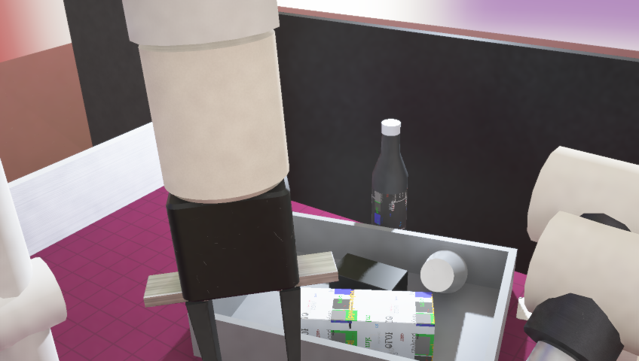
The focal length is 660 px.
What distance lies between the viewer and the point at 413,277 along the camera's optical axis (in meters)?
1.068

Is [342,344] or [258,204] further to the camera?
[342,344]

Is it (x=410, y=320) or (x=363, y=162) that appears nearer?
(x=410, y=320)

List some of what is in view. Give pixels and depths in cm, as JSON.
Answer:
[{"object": "box", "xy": [371, 320], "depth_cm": 87.0}]

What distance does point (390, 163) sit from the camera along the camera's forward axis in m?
1.073

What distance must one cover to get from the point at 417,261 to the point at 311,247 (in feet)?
0.611

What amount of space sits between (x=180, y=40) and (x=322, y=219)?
2.833 ft

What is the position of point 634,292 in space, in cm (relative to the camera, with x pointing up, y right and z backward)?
(-8.3, 23.4, -48.9)

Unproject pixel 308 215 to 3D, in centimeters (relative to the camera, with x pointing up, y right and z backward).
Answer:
(-5.9, -1.9, -111.3)

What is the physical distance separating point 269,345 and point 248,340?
0.101ft

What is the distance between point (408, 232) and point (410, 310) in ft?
0.643

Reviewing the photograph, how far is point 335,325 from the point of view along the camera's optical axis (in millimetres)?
877

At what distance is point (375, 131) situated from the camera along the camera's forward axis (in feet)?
4.725

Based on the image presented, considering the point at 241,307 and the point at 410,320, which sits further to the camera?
the point at 241,307

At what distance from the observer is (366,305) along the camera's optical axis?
2.945ft

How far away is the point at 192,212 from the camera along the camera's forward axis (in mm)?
280

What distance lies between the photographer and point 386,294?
36.18 inches

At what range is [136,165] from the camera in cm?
131.8
